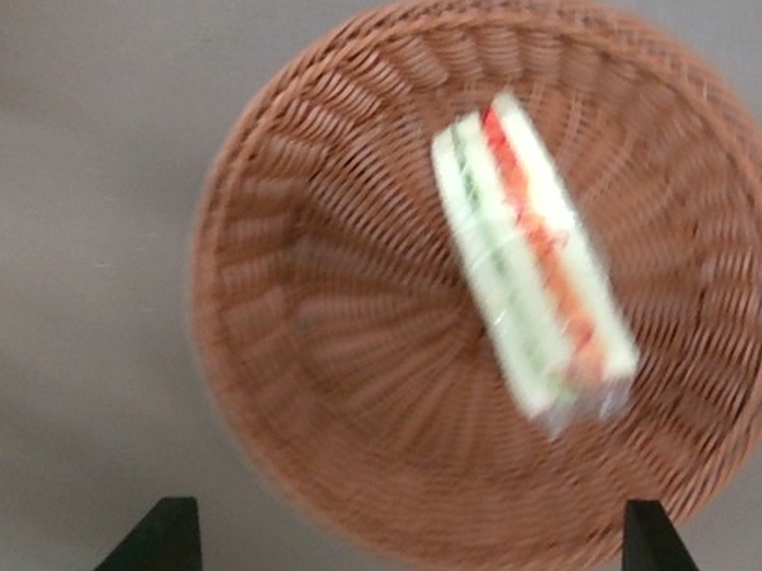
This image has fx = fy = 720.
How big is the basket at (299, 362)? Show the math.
Real size ~ 28.8 cm
Edges: (246, 112), (752, 450)
Size in pixels = sqrt((752 - 246)**2 + (450 - 112)**2) = 609 px
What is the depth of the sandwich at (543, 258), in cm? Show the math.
Real size ~ 5.5 cm
Edges: (471, 289), (589, 239)
Size in pixels = sqrt((589 - 471)**2 + (289 - 239)**2) = 128 px
Distance = focal length * real size / size in pixels = 720 * 5.5 / 128 = 30.9 cm
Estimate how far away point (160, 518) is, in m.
0.135
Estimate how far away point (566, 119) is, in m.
0.362
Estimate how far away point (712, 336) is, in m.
0.370
